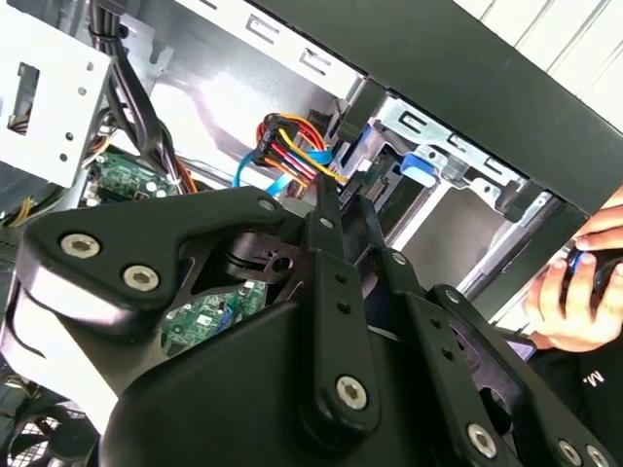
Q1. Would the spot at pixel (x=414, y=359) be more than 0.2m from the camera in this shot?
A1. No.

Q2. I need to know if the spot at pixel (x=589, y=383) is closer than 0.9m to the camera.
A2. Yes.

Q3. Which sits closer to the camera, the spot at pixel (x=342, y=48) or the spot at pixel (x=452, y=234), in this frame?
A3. It looks like the spot at pixel (x=342, y=48) is nearer.

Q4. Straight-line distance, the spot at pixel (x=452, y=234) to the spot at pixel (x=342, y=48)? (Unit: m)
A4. Somewhere around 0.165m.

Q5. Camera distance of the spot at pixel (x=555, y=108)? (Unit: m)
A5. Close to 0.156m.

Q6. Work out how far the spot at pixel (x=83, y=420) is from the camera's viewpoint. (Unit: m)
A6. Somewhere near 0.343m.

